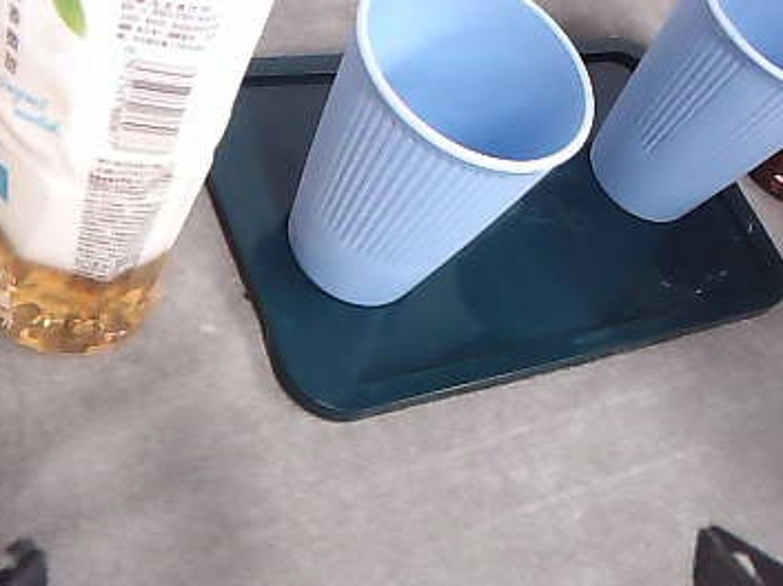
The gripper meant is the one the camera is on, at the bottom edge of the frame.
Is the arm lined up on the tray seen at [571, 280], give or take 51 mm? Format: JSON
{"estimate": false}
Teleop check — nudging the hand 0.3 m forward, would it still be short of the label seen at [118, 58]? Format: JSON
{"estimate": false}
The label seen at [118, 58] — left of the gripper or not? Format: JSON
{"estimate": true}
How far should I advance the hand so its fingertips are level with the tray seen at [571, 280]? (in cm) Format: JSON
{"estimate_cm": 30.7}
